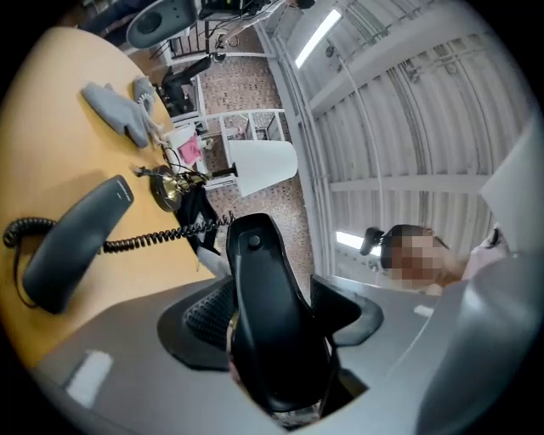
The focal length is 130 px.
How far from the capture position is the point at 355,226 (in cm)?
212.6

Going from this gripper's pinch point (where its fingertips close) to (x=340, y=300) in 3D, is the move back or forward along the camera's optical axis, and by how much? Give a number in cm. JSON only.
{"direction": "back", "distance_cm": 4.8}

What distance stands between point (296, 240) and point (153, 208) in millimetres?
2756

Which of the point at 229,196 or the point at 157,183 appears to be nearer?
the point at 157,183

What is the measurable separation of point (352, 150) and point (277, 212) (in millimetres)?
1774

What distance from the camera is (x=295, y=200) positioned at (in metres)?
2.634

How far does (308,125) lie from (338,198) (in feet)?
5.096

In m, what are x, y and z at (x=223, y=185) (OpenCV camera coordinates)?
(-0.804, -0.555, 2.163)

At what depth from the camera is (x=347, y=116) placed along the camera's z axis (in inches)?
62.73

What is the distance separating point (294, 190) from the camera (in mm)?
2594

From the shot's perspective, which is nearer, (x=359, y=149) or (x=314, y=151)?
(x=359, y=149)

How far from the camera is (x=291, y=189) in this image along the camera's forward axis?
2.568 metres

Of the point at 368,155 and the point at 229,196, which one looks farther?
the point at 229,196

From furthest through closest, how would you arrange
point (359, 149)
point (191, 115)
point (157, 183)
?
point (359, 149) > point (191, 115) > point (157, 183)

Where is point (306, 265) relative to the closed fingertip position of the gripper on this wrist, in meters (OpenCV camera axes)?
(0.929, 1.153, 2.873)

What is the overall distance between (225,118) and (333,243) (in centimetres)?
324.1

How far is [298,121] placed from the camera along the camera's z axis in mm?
2321

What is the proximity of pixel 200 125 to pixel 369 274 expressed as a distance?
4.075m

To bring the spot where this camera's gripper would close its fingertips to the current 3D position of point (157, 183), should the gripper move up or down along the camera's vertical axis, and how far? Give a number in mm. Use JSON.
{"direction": "up", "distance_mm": 132}

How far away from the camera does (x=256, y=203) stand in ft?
7.933

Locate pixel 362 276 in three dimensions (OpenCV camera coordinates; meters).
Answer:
(1.815, 1.156, 2.014)

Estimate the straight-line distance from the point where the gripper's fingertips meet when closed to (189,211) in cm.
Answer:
43.8

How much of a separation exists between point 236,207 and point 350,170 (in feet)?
7.064

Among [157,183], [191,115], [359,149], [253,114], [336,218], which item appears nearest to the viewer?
[157,183]

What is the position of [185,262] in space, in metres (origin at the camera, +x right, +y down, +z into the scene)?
(-0.238, 0.131, 0.320)

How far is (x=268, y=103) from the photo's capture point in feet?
7.038

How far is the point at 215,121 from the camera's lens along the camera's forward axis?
1.953 meters
